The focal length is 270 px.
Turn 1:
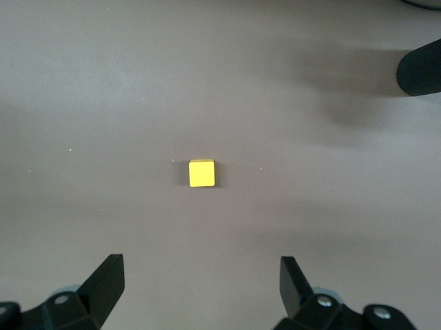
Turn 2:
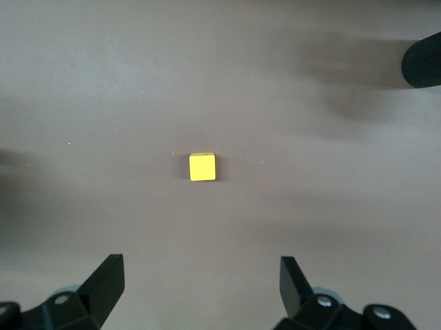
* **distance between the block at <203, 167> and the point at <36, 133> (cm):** 36
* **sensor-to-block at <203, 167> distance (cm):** 52
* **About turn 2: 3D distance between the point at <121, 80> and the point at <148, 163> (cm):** 18
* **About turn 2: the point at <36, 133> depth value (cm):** 56
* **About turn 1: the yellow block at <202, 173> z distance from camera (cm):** 53
